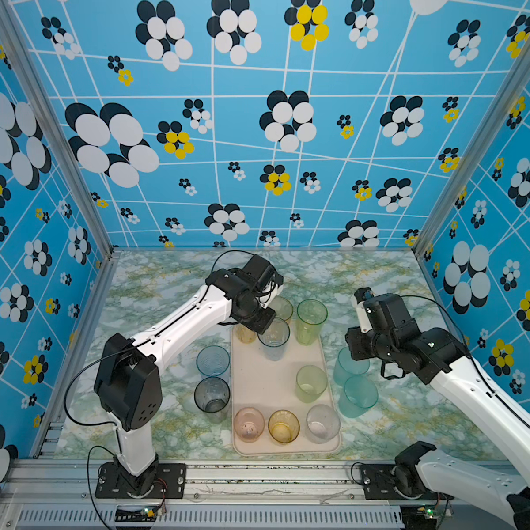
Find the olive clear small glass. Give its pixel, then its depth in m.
(284, 427), 0.826 m
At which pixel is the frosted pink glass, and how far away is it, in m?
(249, 422), 0.831 m
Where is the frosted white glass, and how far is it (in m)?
(322, 425), 0.824 m
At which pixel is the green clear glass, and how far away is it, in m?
(319, 312), 0.907 m
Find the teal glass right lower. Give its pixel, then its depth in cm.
(356, 398), 86.6 cm
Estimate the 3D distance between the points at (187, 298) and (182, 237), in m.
0.27
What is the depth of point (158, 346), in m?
0.49
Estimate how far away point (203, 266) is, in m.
1.18
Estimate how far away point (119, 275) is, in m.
1.16
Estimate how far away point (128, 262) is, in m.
1.19
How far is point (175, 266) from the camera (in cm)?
118.3
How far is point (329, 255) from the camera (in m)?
1.21
